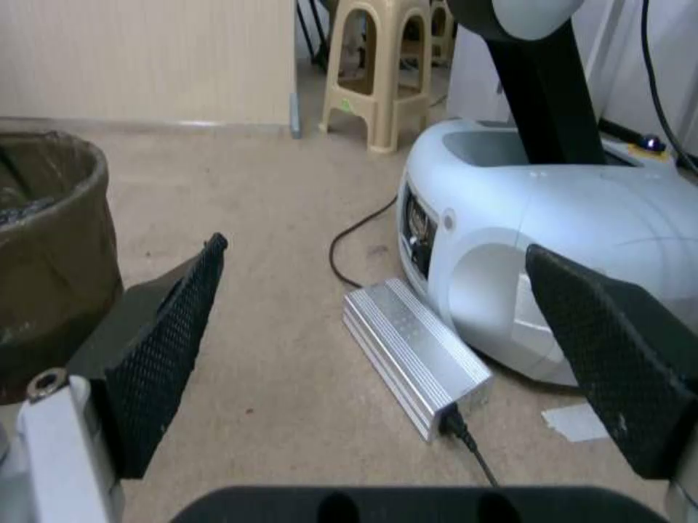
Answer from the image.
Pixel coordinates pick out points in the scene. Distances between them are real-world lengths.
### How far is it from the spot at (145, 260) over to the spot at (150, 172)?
16.2 in

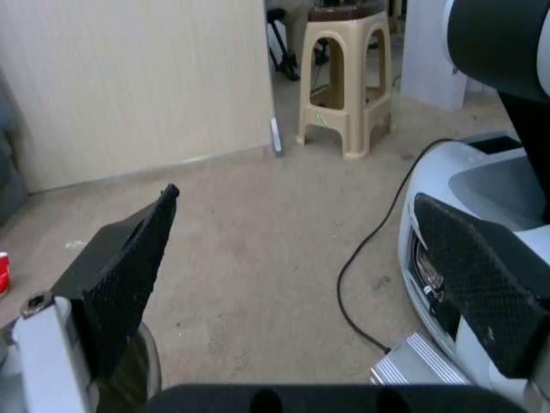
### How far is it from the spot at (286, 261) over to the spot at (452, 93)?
47.3 in

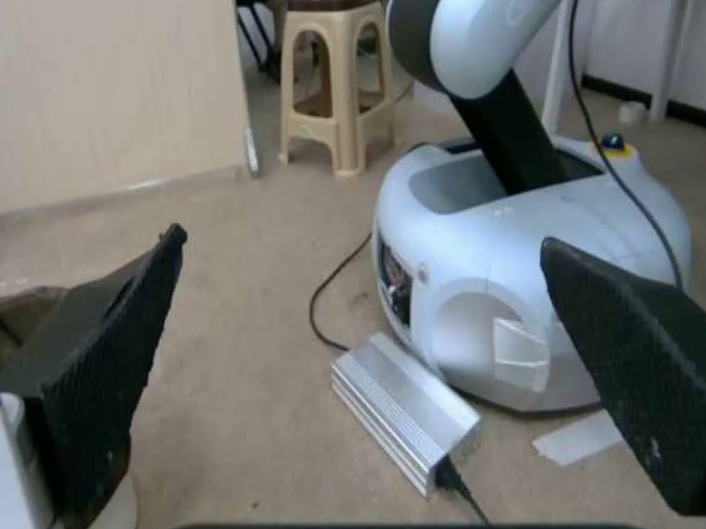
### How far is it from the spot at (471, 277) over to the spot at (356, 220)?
24.6 in

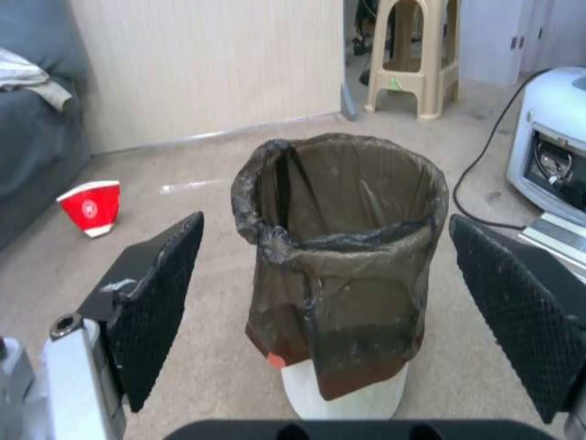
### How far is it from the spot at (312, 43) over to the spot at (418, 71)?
20.1 in

